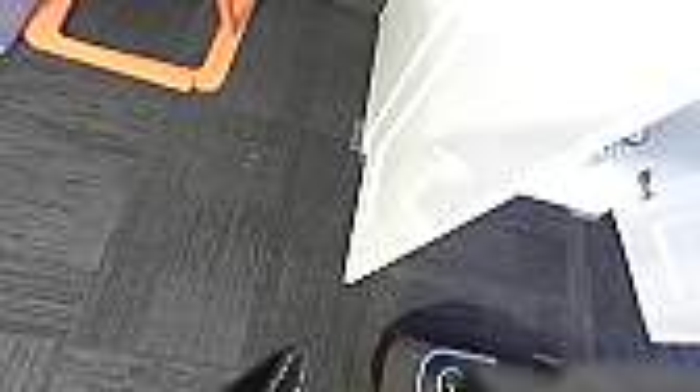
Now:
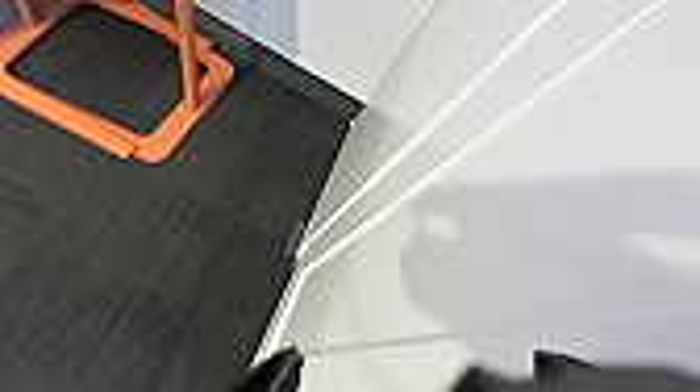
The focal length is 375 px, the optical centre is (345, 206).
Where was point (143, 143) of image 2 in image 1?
[199, 75]
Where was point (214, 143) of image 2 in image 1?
[260, 63]
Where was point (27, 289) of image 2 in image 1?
[147, 217]
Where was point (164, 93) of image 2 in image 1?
[201, 26]
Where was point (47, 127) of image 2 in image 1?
[113, 77]
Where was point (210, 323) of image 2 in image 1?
[304, 220]
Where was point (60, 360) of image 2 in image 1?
[193, 268]
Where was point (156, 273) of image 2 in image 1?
[246, 186]
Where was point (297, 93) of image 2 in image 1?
out of view
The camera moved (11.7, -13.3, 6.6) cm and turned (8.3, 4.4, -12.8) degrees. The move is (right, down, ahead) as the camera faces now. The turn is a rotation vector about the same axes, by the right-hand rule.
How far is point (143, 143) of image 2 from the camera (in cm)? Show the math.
In image 1: (199, 75)
Lens distortion: small
With the camera's turn undone = (199, 75) rotated by (-8.3, -4.4, 12.8) degrees = (199, 99)
Disparity in x = 199 − 143 = 56 px
Pixels from centre = 199 − 345 = -146 px
Depth = (focal length × move right − pixels from centre × move ahead) / disparity = (375 × 11.7 − (-146) × 6.6) / 56 = (4387.5 − (-963.6)) / 56 = 5351.1 / 56 = 95.6 cm
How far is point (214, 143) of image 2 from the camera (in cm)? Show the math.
In image 1: (260, 63)
Lens distortion: small
With the camera's turn undone = (260, 63) rotated by (-8.3, -4.4, 12.8) degrees = (261, 102)
Disparity in x = 261 − 214 = 47 px
Pixels from centre = 261 − 345 = -84 px
Depth = (focal length × move right − pixels from centre × move ahead) / disparity = (375 × 11.7 − (-84) × 6.6) / 47 = (4387.5 − (-554.4)) / 47 = 4941.9 / 47 = 105.1 cm
